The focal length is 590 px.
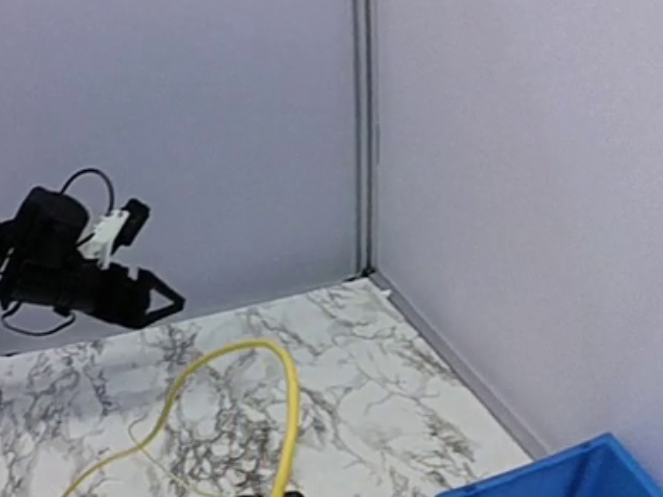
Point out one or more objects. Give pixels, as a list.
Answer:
- long thin yellow cable [293,420]

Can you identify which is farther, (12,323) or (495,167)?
(12,323)

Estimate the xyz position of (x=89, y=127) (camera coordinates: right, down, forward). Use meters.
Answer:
(-0.354, -0.177, 0.808)

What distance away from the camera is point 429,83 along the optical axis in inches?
30.80

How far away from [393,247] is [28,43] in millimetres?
663

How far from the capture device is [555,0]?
1.729ft

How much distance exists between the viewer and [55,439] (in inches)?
27.14

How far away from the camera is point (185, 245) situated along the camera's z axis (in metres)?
0.955

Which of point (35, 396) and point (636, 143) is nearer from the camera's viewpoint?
point (636, 143)

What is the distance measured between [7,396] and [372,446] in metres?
0.522

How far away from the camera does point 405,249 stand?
96.2cm

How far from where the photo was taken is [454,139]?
758 millimetres

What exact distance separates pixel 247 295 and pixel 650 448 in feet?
2.358

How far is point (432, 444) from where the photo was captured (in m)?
0.699

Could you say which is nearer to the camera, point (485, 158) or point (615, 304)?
point (615, 304)

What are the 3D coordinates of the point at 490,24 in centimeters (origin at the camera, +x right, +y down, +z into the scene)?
(18.7, -25.2, 63.0)

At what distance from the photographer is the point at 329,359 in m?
0.851

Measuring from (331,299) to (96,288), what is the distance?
0.454m
